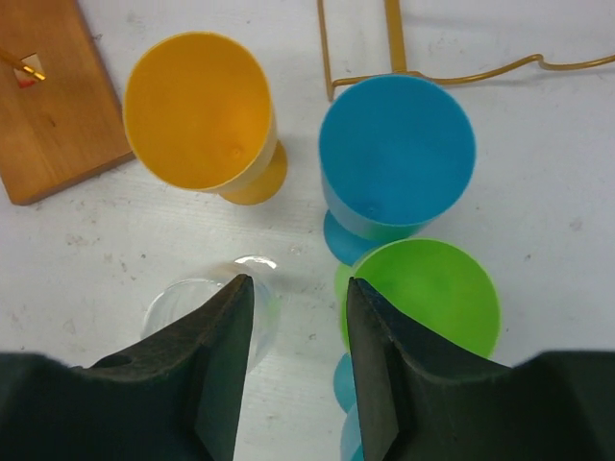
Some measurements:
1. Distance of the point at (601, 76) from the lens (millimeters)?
383 millimeters
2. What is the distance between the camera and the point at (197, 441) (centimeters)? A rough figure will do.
7 centimeters
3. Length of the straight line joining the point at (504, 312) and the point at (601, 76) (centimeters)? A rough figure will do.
24 centimeters
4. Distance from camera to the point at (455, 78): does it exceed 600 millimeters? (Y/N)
N
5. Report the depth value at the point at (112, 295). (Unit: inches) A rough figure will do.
15 inches
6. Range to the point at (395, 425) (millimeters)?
71 millimeters
